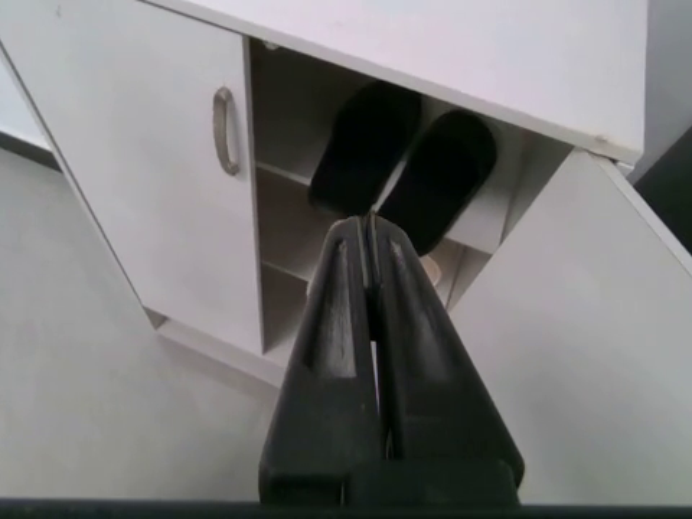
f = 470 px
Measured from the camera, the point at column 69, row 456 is 39.3 inches away.
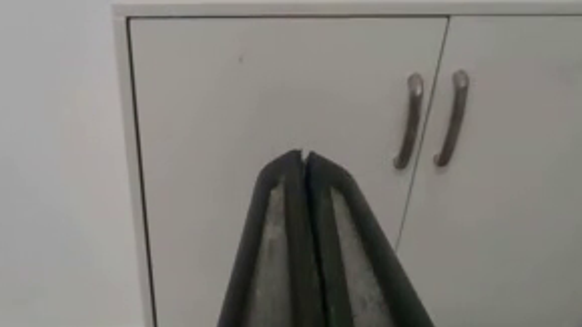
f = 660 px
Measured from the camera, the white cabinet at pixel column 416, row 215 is 26.2 inches away.
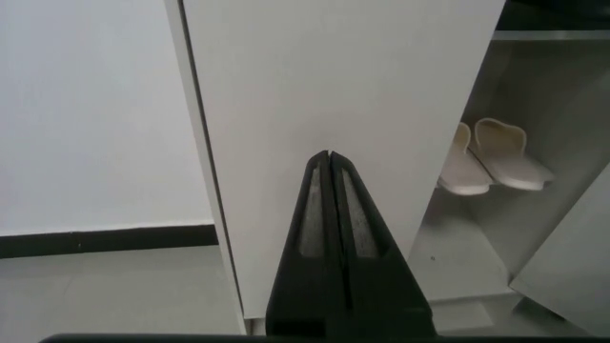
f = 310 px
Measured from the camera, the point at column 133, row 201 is 27.7 inches away.
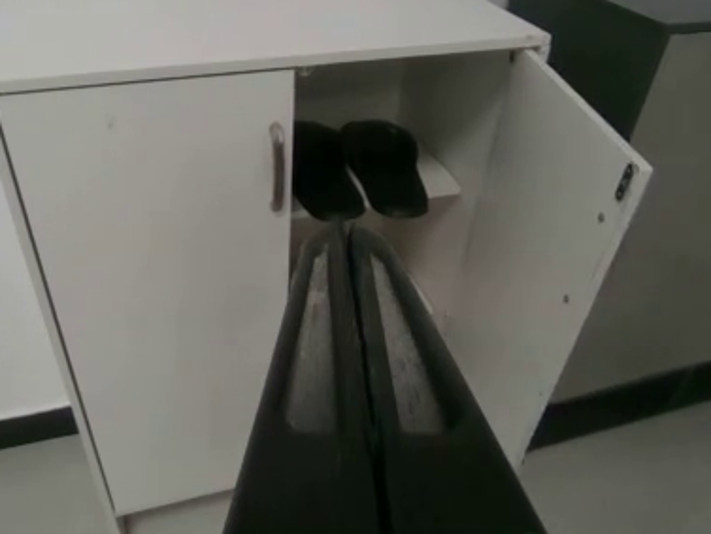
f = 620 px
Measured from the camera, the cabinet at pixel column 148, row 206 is 22.4 inches away.
